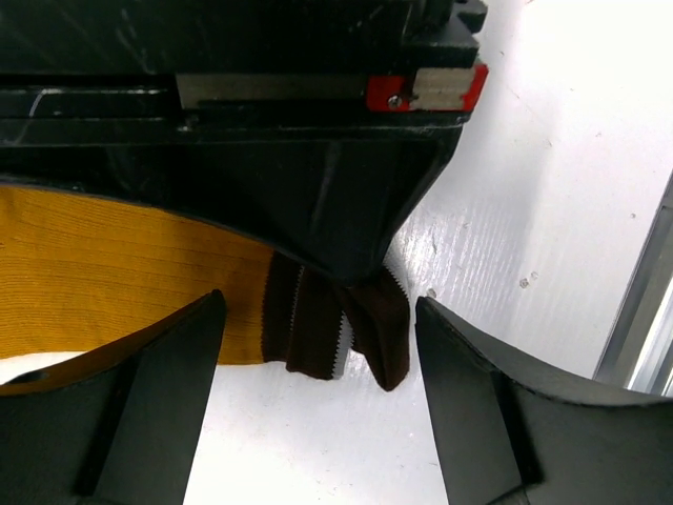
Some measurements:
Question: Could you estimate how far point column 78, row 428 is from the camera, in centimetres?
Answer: 6.7 centimetres.

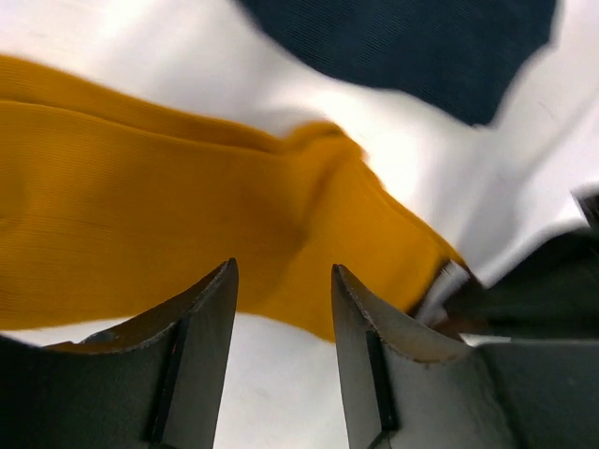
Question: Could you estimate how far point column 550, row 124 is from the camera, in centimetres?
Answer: 24.1 centimetres.

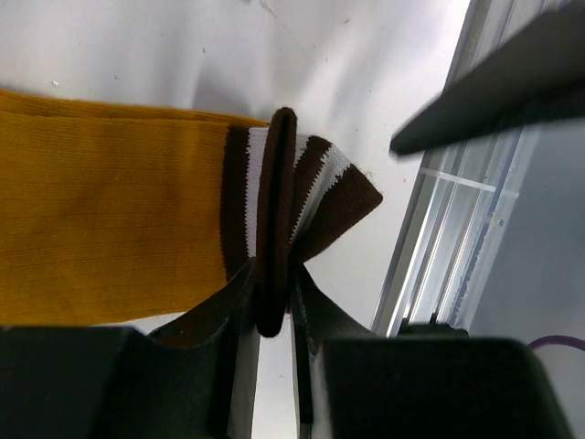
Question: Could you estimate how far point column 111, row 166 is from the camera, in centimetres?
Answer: 13.1 centimetres.

